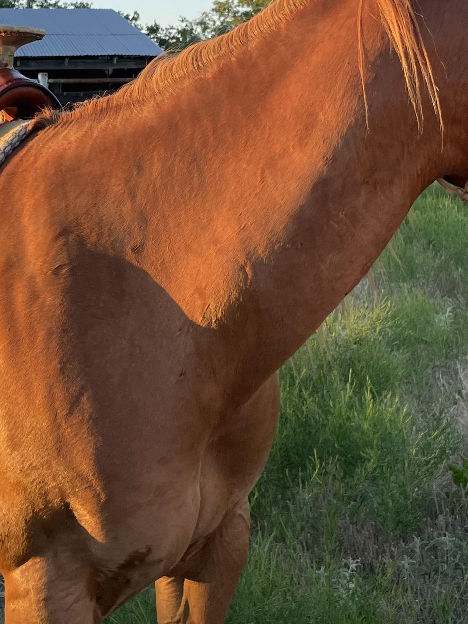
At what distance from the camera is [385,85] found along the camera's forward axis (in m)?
1.42

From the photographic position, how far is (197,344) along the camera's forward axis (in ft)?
5.09

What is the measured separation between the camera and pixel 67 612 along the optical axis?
1616mm

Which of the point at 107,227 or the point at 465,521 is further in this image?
the point at 465,521

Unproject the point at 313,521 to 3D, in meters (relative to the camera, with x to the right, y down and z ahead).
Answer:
(0.29, 0.79, 3.60)

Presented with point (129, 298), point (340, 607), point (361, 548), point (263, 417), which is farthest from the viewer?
point (361, 548)

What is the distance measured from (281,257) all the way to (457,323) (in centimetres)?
481

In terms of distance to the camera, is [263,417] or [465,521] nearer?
[263,417]

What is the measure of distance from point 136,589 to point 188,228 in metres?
0.70

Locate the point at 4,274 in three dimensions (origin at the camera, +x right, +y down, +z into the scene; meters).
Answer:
(-0.43, -0.07, 1.59)

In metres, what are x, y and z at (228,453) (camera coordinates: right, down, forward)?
(-0.02, 0.27, 1.81)

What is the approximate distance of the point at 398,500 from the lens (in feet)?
12.0

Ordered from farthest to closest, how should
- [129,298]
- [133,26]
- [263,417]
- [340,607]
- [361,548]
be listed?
[133,26] → [361,548] → [340,607] → [263,417] → [129,298]

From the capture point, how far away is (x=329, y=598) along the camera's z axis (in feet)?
9.32

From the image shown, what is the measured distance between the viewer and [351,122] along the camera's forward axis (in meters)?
1.42

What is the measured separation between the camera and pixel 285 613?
2.80 meters

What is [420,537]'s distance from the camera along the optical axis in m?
3.72

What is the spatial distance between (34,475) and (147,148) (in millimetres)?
616

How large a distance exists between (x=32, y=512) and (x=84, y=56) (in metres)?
19.2

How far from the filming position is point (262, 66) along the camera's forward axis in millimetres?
1503

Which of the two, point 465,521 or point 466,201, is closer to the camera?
point 466,201

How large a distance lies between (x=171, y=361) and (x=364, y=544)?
2222 mm

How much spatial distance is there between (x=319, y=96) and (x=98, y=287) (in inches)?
20.0
